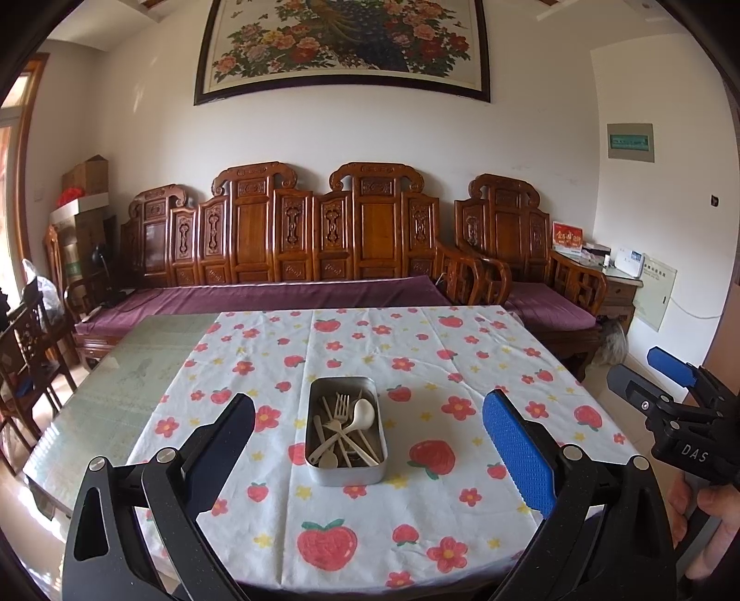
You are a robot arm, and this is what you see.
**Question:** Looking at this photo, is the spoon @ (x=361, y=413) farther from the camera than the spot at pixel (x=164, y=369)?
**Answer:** no

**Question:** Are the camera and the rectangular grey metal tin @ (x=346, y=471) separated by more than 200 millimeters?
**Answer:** yes

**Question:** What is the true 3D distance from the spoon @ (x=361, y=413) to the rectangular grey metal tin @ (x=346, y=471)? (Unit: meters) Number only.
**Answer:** 0.124

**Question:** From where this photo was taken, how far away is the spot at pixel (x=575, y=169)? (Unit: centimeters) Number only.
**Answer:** 145.6

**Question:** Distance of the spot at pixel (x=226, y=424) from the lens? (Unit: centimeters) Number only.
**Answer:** 8.7

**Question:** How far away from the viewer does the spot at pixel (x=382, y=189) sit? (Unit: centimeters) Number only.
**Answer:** 145.4

